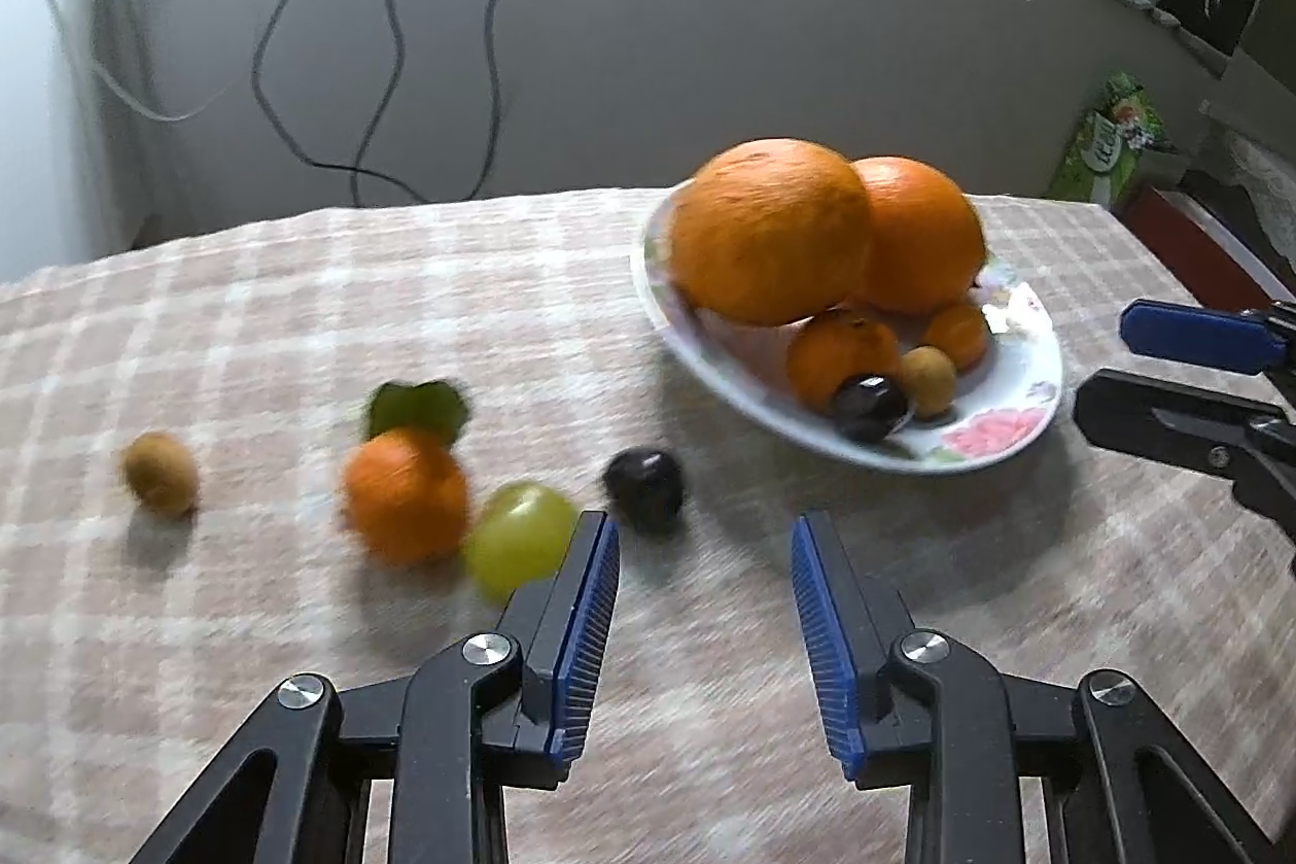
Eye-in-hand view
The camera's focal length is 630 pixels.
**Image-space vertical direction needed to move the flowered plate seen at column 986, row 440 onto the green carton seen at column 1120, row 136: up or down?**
up

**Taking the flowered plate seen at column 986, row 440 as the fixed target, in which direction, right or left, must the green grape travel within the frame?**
right

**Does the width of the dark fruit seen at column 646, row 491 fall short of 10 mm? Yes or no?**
no

